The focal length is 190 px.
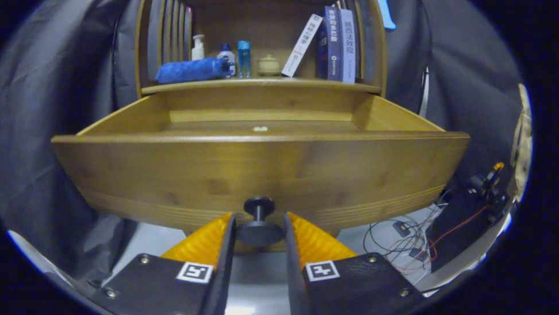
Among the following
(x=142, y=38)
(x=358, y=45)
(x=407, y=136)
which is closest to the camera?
(x=407, y=136)

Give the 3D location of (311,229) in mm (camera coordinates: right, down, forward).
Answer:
(25, 60, 127)

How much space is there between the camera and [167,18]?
12.42 inches

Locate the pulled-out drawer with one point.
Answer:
(257, 174)

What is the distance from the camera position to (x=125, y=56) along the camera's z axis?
478mm

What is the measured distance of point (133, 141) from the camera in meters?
0.13

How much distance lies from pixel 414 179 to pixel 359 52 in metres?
0.42

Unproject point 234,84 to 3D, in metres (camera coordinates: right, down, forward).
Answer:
(-0.084, -0.161, 0.333)

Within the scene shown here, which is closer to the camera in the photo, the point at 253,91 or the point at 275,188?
the point at 275,188

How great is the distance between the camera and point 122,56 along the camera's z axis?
46.8 cm

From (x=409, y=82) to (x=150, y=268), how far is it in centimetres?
116.2

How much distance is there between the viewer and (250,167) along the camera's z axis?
0.15m

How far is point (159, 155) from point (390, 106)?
37.5 centimetres

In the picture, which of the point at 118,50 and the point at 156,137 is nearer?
the point at 156,137

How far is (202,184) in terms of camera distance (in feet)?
0.50

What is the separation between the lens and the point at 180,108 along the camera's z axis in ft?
1.36

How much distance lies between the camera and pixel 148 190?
14.9 cm

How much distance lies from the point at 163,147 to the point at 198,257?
10.1 centimetres
